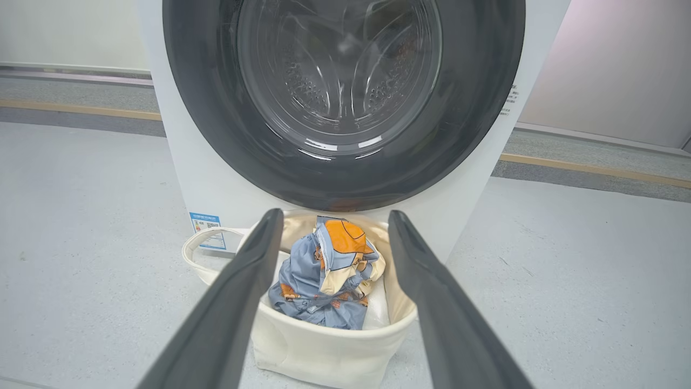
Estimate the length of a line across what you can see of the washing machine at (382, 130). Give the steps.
Physical size ≈ 61.6 cm
Edges: (165, 130), (511, 130)
Size in the image = 511 − 165 = 346 px
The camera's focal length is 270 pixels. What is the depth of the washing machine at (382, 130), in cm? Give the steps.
Distance = focal length × physical size ÷ size in the image = 270 × 61.6 ÷ 346 = 48.1 cm
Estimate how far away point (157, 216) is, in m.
0.826
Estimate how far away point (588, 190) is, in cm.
125.7
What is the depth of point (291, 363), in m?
0.442
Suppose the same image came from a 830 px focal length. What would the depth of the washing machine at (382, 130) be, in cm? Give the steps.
Distance = focal length × physical size ÷ size in the image = 830 × 61.6 ÷ 346 = 147.8 cm
